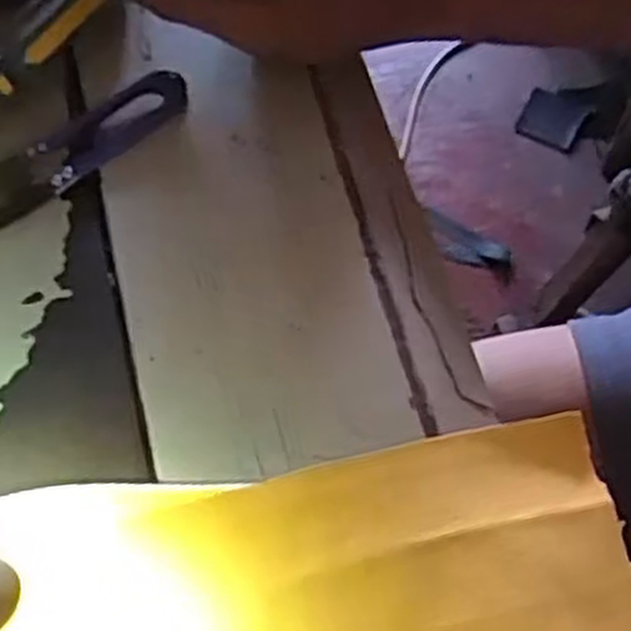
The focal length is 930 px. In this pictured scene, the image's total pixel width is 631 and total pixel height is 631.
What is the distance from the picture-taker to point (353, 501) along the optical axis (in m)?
0.296

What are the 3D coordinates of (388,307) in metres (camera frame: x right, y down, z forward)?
(0.027, -0.003, 0.341)

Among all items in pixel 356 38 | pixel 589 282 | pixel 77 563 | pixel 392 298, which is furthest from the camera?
pixel 589 282

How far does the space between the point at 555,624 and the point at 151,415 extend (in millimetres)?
148

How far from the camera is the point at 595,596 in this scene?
0.293 metres

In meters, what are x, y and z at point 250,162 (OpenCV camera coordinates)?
(-0.026, -0.060, 0.374)

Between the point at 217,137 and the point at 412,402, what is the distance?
0.446 feet

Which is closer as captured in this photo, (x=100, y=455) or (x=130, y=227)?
(x=100, y=455)

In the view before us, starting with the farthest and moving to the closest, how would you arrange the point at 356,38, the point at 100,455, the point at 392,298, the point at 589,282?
the point at 589,282 → the point at 356,38 → the point at 392,298 → the point at 100,455

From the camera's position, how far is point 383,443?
31.1 cm

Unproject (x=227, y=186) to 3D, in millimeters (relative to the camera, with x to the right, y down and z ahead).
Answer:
(-34, -50, 368)

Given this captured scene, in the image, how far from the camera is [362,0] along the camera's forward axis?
0.383 meters

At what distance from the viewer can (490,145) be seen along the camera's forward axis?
1384mm

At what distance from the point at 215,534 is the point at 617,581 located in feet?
0.438

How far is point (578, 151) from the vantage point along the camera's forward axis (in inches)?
55.31

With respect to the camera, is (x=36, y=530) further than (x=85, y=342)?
No

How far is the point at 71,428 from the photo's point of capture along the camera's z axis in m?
0.317

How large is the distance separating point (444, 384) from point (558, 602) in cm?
8.7

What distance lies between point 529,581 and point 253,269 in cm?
15.0

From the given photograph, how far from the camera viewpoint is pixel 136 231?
0.356 m

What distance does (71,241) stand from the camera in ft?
1.166

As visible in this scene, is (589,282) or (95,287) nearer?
(95,287)

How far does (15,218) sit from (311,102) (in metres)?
0.126
